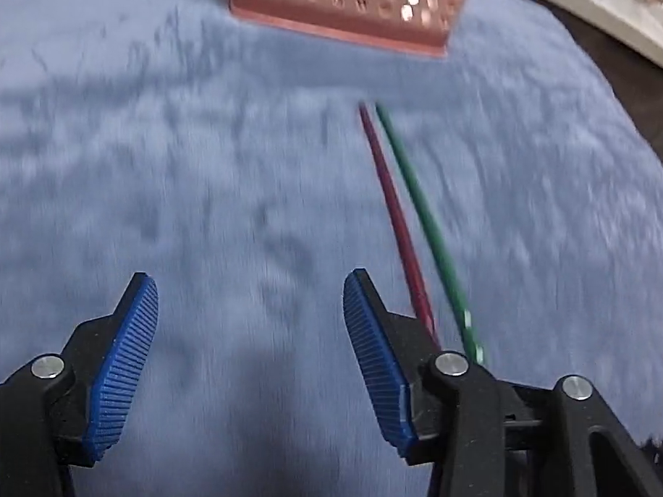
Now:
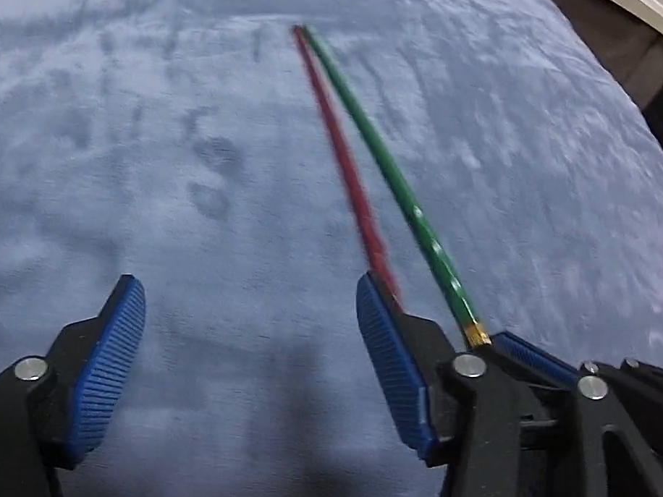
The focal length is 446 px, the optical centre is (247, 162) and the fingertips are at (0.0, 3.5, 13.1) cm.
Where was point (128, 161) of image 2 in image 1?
[199, 257]
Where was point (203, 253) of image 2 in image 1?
[274, 354]
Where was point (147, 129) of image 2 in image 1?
[217, 221]
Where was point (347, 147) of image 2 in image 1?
[410, 244]
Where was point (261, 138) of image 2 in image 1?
[329, 232]
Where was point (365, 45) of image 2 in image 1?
[428, 127]
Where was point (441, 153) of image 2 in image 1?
[496, 248]
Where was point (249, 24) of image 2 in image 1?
[316, 101]
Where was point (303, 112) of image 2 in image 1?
[369, 204]
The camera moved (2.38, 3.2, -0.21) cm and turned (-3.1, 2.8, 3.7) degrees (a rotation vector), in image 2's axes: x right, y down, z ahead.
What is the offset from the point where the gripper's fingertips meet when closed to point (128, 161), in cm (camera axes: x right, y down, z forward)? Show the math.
In image 1: (199, 257)
Lens distortion: small
Corrected for the turn = (199, 257) rotated by (3.1, -2.8, -3.7) degrees = (183, 236)
Disparity in y = 236 - 161 = 75 px
Pixels from centre = 236 - 162 = 74 px
Depth = (focal length * move down - pixels from centre * move ahead) / disparity = (446 * 3.2 - 74 * (-0.21)) / 75 = (1427.2 - (-15.54)) / 75 = 1442.74 / 75 = 19.2 cm
Right of the camera: about -5.3 cm
Down from the camera: about -0.1 cm
From the fingertips = (right, down, depth) - fingertips = (-5.3, -0.1, 19.2) - (0.0, 3.5, 13.1) = (-5.3, -3.6, 6.1) cm
If I closed now, would that point be between the fingertips? no
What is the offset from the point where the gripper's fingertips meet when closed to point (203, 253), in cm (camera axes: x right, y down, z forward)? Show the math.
In image 1: (274, 354)
Lens distortion: too large to triangulate
Depth: about 16.7 cm
Right of the camera = (x - centre x) * depth / focal length = (203 - 247) * 16.7 / 446 = -1.6 cm
Down from the camera = (y - centre y) * depth / focal length = (253 - 162) * 16.7 / 446 = 3.4 cm
From the fingertips = (right, down, depth) - fingertips = (-1.6, 3.4, 16.7) - (0.0, 3.5, 13.1) = (-1.6, -0.1, 3.6) cm
If I closed now, would that point be between the fingertips? no
